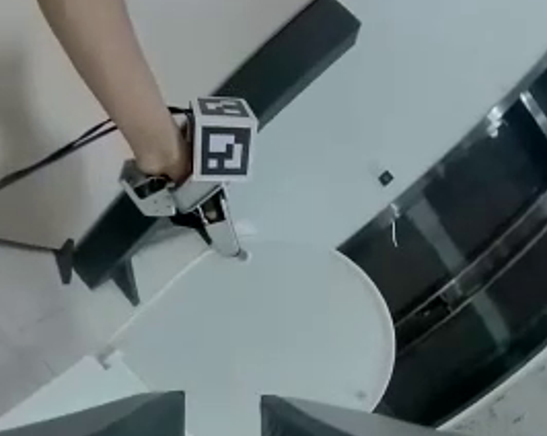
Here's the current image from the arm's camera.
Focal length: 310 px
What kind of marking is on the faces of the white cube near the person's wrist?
Black-and-white square marker patterns
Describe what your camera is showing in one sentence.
A person's hand holds a gripper-like device with a marker cube attached, its tip touching a white surface with a rounded end, beside a long dark bar and a dark curved area on the right.
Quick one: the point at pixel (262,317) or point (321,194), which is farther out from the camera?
point (321,194)
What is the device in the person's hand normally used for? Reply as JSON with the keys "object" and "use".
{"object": "hand-held gripper", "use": "grasping and moving objects"}
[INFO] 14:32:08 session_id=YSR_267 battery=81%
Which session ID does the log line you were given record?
YSR_267
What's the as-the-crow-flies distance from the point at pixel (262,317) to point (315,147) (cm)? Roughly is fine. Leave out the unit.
198
